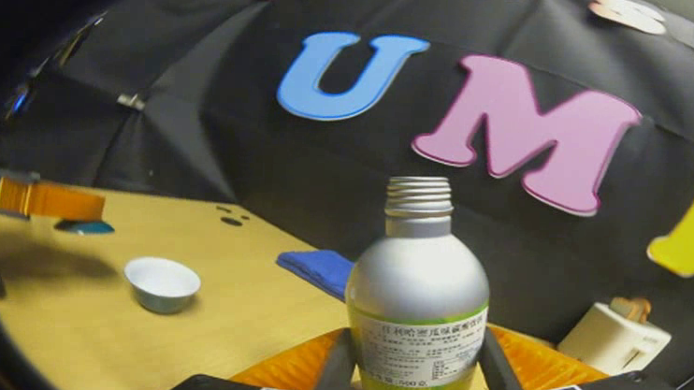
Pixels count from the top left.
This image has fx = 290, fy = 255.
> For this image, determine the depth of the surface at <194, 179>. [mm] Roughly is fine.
Roughly 709 mm from the viewpoint.
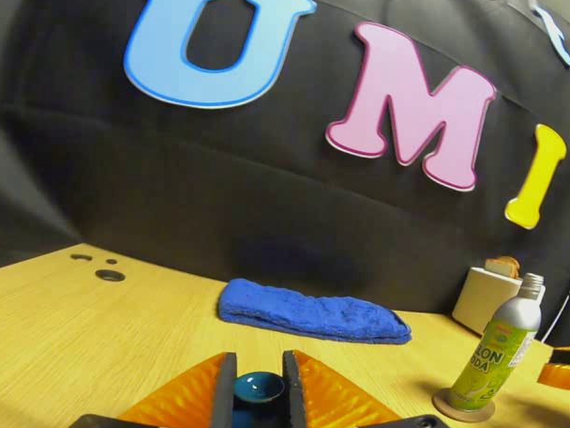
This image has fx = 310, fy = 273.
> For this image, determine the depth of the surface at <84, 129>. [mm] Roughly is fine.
Roughly 506 mm from the viewpoint.
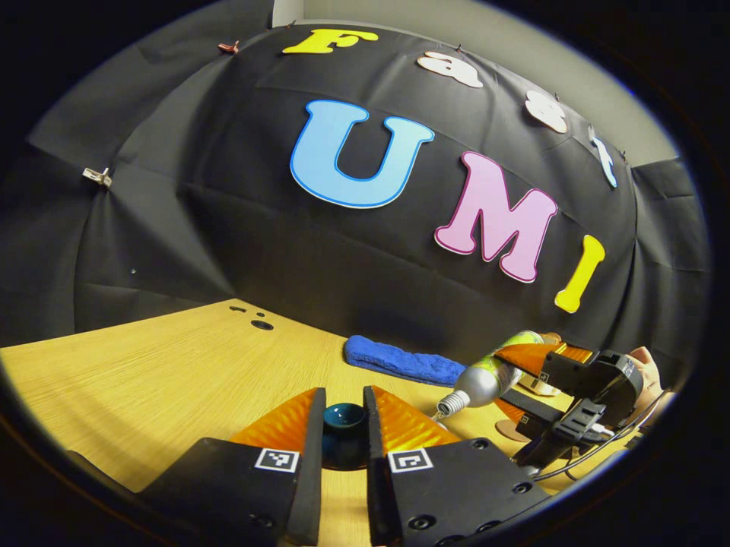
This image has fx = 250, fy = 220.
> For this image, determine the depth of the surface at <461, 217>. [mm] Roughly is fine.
Roughly 643 mm from the viewpoint.
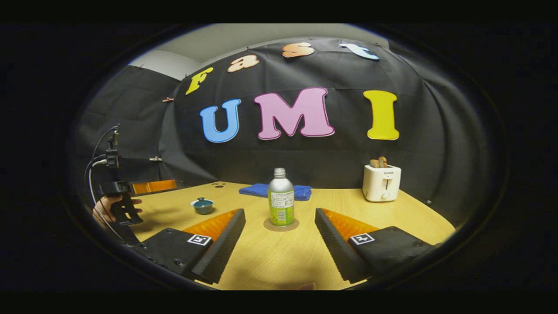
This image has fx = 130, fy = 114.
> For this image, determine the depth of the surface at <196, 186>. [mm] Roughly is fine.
Roughly 790 mm from the viewpoint.
